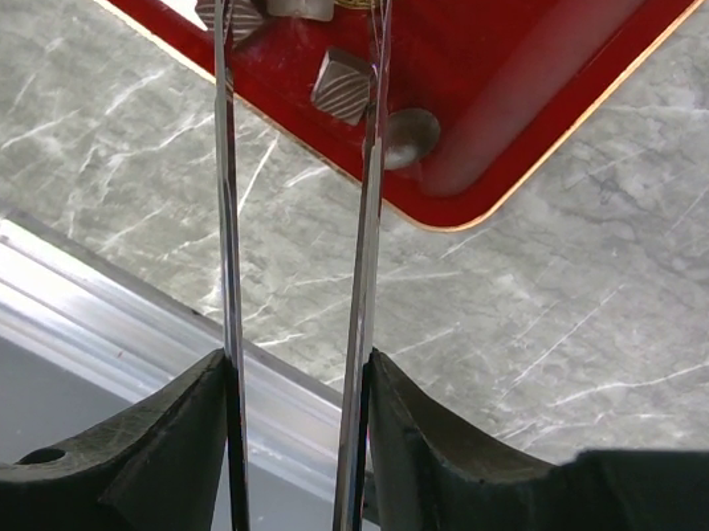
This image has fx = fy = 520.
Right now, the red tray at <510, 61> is 17.6cm from the gripper tips.
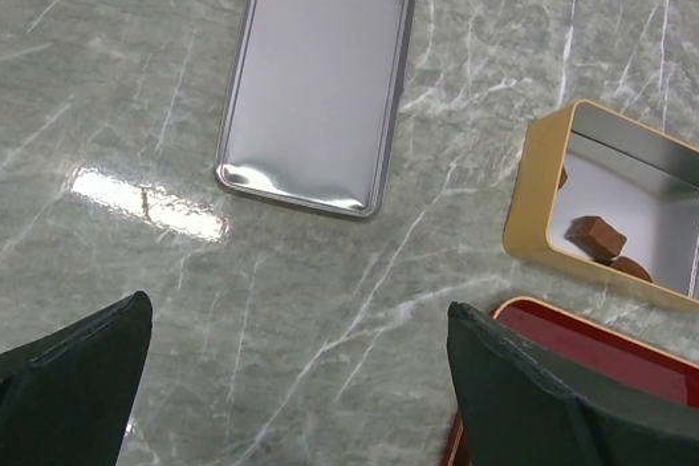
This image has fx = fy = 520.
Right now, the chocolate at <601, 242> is 34.4cm from the gripper tips.
